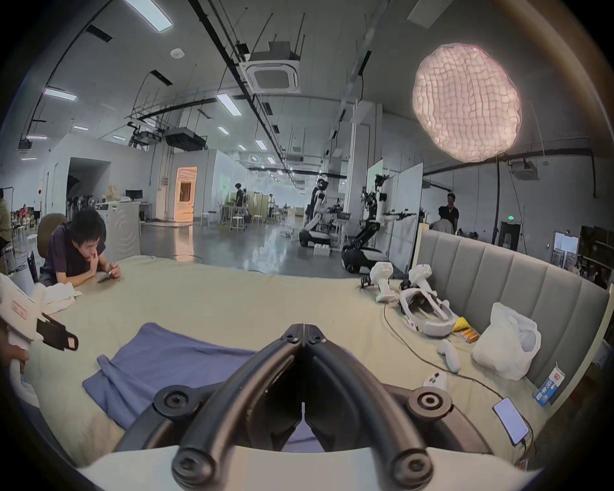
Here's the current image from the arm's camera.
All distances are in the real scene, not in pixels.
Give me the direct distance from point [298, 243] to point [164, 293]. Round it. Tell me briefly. approx 3.8 m
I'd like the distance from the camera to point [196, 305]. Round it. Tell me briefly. About 0.6 m from the camera.
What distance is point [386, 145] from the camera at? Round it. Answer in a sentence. The camera is 5.7 m from point [386, 145].
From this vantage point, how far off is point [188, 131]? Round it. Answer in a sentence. It's 4.6 m away.
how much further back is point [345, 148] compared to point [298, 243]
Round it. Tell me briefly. By about 1.8 m.
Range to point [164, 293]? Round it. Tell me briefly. Depth: 0.6 m.
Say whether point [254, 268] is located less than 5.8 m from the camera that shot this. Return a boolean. true
